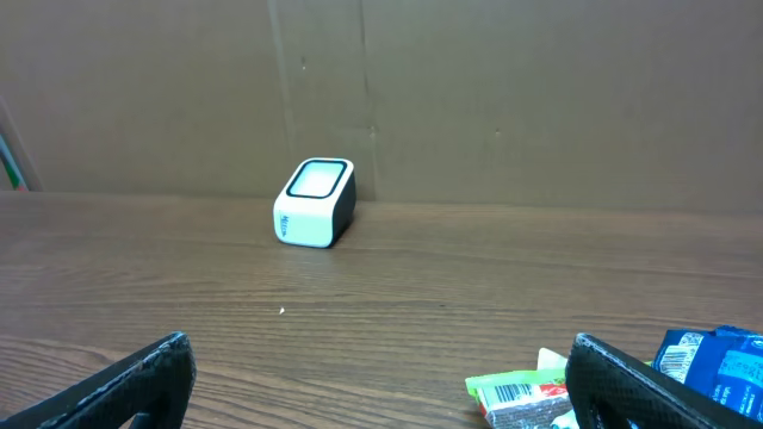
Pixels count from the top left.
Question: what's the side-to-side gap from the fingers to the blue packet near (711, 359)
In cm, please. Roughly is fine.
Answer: Looks like 17cm right.

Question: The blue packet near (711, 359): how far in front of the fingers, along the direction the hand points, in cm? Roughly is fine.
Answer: It's 8cm.

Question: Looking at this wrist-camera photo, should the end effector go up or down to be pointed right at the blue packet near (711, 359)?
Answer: Move the hand down.

